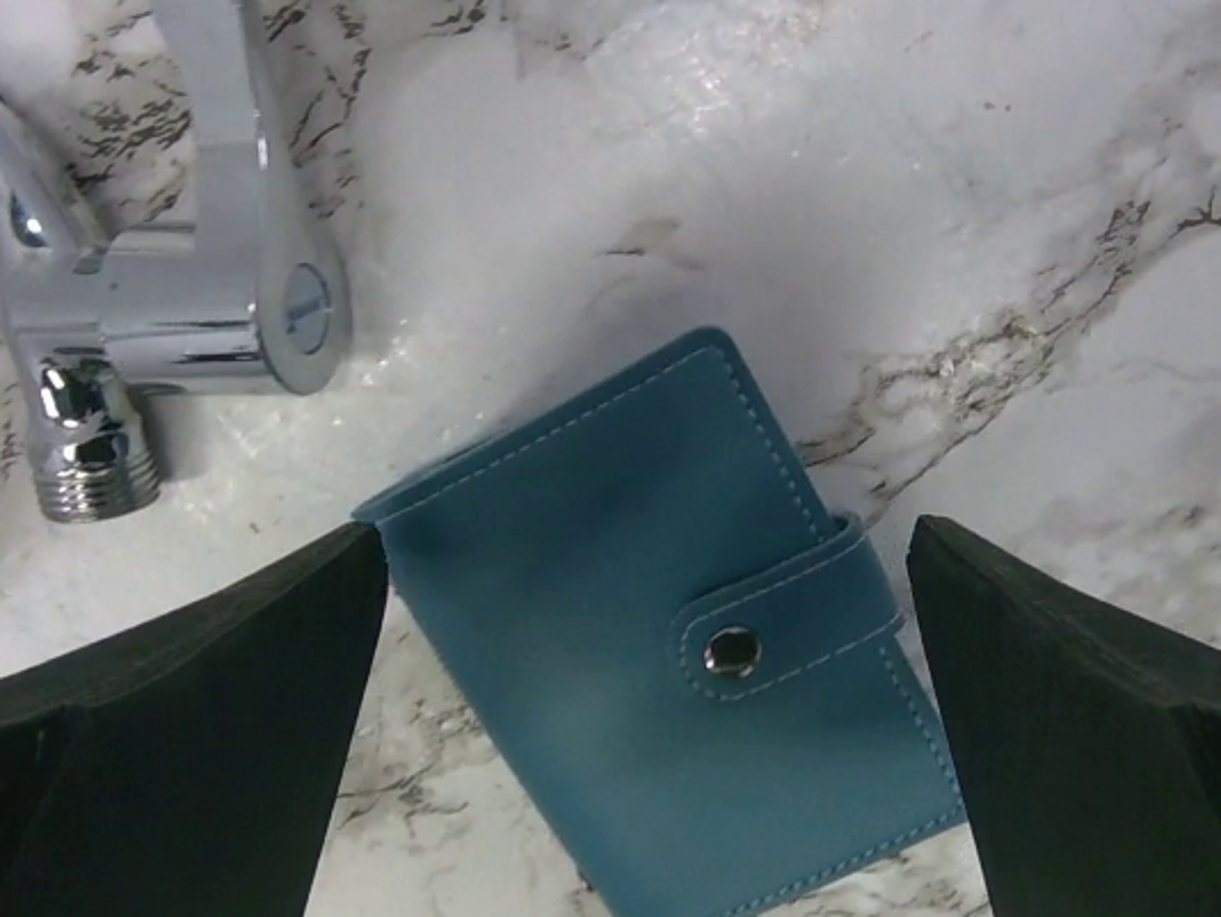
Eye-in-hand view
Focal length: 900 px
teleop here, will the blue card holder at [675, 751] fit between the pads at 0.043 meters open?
Nope
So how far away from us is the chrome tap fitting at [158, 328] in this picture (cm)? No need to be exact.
14 centimeters
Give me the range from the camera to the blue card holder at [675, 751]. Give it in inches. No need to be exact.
6 inches
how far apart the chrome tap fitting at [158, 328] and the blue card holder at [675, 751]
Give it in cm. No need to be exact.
11 centimeters
